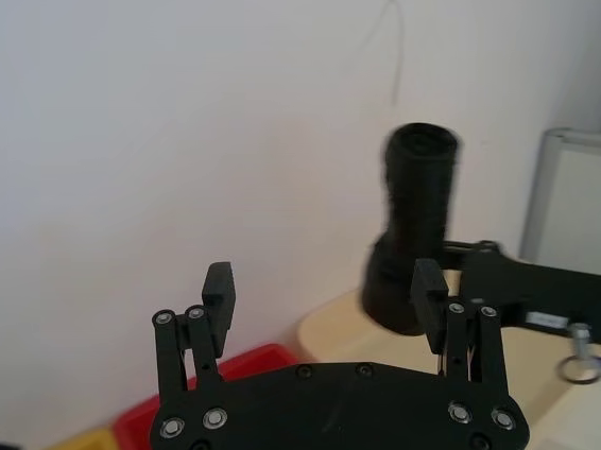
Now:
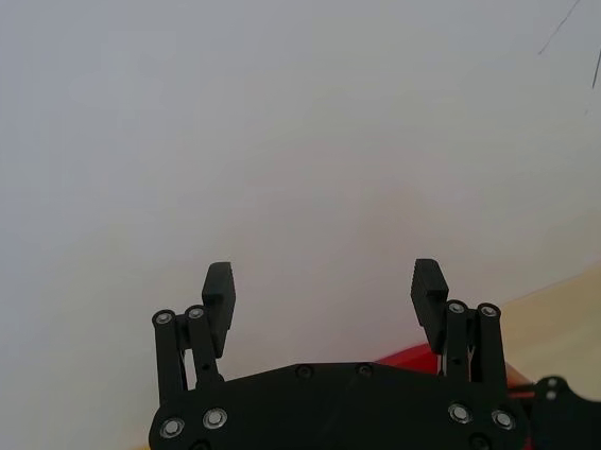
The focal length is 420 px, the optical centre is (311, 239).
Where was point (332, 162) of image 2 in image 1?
[142, 167]
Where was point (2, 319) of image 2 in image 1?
out of view
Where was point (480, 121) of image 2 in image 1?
[301, 134]
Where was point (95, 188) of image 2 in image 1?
out of view
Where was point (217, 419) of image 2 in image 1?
on the gripper
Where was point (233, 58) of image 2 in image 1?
[1, 35]
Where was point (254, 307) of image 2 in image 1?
[45, 330]
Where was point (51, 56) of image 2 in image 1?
out of view
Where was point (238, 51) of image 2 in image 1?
[9, 27]
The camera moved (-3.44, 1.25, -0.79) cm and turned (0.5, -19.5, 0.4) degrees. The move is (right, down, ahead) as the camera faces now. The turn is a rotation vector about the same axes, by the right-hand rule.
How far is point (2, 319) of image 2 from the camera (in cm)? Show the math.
Same point in image 1: out of view, so can't triangulate
Depth by eye ≈ 28.7 cm
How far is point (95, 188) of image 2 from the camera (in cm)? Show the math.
Same point in image 1: out of view, so can't triangulate
Depth by eye ≈ 28.9 cm
